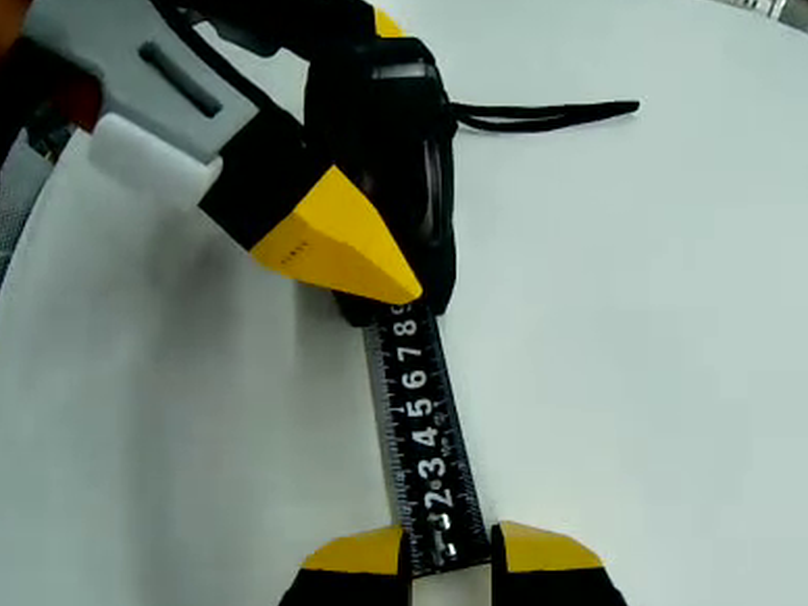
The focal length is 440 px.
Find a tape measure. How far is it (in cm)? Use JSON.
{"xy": [432, 482], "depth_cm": 12.1}
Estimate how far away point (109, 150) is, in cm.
6.5
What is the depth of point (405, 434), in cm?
12.9
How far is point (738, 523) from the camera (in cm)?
12.3
